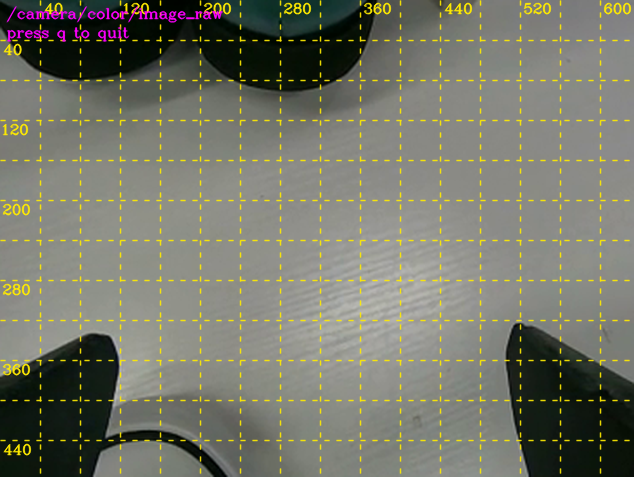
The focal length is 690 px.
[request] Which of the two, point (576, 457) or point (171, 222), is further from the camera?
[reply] It's point (171, 222).
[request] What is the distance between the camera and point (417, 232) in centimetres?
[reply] Somewhere near 29.4 centimetres.
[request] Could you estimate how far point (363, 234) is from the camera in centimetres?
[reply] I'd estimate 29.3 centimetres.
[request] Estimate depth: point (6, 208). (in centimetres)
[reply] Estimated at 28.8 centimetres.
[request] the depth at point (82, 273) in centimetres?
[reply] Approximately 28.3 centimetres.
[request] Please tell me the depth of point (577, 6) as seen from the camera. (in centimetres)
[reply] I'd say 32.3 centimetres.
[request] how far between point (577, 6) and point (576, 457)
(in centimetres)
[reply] I'd say 27.5 centimetres.
